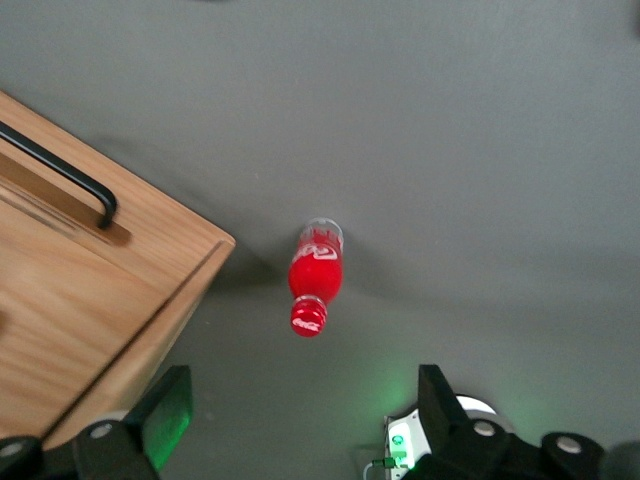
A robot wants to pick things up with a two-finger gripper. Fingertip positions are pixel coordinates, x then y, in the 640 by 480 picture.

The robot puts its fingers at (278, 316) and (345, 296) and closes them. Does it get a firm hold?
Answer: Yes

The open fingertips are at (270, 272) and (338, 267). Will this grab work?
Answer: No

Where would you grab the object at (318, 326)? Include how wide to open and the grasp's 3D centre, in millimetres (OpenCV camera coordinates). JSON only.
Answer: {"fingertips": [[281, 300], [339, 308]], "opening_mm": 50, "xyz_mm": [-12, 54, 325]}

